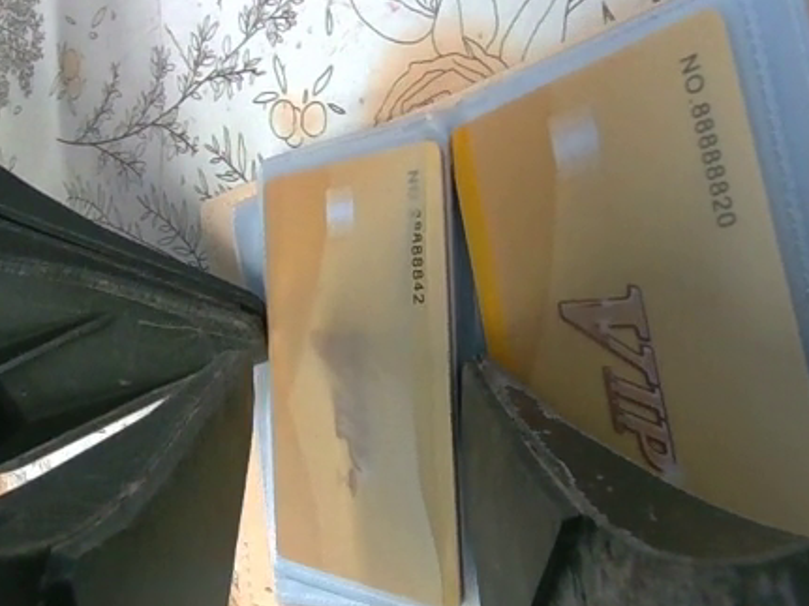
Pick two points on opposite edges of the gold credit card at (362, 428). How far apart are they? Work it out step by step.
Actual size ≈ 8.7 cm
Opposite edges: (353, 160), (368, 586)
Size in pixels = √((368 - 353)² + (586 - 160)²) = 426 px
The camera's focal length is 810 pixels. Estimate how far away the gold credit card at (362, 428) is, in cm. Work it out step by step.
Depth = focal length × actual size / size in pixels = 810 × 8.7 / 426 = 16.5 cm
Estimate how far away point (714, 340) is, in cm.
11.5
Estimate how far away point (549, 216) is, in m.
0.13
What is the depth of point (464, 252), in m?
0.15
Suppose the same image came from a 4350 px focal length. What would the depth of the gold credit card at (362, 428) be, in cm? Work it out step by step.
Depth = focal length × actual size / size in pixels = 4350 × 8.7 / 426 = 88.8 cm
